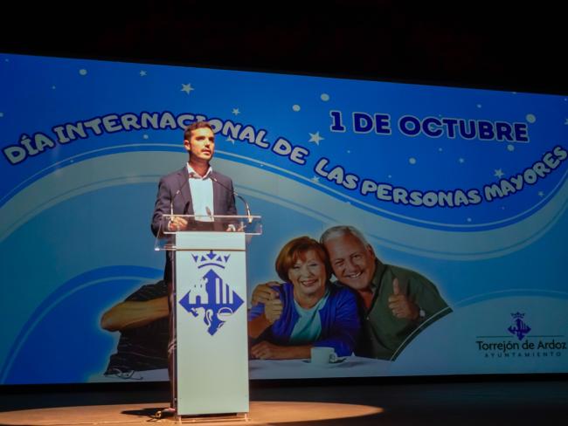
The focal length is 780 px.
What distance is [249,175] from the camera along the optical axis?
5059 mm

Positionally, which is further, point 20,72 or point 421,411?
point 20,72

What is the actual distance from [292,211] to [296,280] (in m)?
0.45

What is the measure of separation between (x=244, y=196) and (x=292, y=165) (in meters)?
0.39

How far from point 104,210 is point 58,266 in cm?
43

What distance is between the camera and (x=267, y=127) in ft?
16.9

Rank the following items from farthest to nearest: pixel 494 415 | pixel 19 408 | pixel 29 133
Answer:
pixel 29 133 > pixel 19 408 > pixel 494 415

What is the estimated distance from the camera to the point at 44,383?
4582mm

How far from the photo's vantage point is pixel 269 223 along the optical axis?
198 inches

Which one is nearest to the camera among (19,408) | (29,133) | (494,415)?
(494,415)

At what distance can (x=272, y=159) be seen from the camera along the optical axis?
5109mm

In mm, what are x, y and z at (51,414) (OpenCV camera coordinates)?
(-995, 864, 3365)

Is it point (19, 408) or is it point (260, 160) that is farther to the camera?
point (260, 160)

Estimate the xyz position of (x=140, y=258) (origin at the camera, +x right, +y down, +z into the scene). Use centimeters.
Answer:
(-88, 28, 480)

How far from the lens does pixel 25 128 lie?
15.6 feet

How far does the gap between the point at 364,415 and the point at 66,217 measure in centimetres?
246

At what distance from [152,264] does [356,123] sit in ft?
5.45

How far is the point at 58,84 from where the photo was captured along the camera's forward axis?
485 cm

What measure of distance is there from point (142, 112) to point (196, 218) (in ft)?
7.37

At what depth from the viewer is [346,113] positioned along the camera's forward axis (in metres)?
5.30

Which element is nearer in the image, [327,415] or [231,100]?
[327,415]

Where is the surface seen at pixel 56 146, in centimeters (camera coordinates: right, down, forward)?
(-139, -41, 479)

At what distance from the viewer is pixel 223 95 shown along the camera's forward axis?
5.11m
